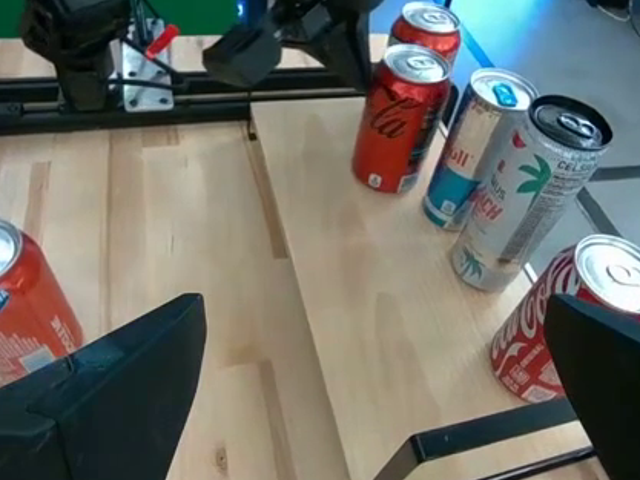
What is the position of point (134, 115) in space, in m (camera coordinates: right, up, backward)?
(-0.198, 0.133, -0.541)

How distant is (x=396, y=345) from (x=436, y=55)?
0.759 feet

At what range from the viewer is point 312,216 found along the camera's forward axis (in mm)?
436

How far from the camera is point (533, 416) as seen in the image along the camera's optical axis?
201mm

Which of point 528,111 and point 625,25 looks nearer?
point 528,111

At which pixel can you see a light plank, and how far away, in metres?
(359,316), 0.378 metres

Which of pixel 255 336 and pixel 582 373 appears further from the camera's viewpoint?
pixel 255 336

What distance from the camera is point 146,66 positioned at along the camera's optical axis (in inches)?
22.33

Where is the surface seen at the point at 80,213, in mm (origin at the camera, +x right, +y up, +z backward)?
(-221, 24, -469)

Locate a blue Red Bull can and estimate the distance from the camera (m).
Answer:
[476, 146], 0.370 m

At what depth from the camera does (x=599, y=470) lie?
1.192 ft

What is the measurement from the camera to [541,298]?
11.58 inches

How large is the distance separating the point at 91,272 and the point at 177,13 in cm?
118.2

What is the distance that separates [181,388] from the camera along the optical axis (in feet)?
0.31

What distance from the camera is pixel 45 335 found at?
0.33 meters

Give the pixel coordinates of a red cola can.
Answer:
(530, 341)

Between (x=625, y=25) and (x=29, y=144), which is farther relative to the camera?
(x=625, y=25)

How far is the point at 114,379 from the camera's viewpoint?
7.1cm

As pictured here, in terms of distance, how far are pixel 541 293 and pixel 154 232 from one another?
1.095ft

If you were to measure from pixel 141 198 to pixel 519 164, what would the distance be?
13.66 inches
